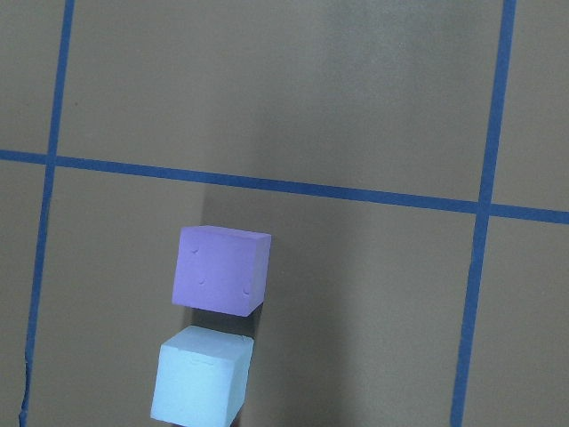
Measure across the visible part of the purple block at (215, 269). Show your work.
Real size ≈ 7.7 cm
Opposite edges: (176, 264), (266, 277)
Size in pixels = √((266 - 176)² + (277 - 264)²) = 91 px
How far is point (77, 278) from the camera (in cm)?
39.9
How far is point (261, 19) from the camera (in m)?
0.37
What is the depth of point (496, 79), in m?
0.34
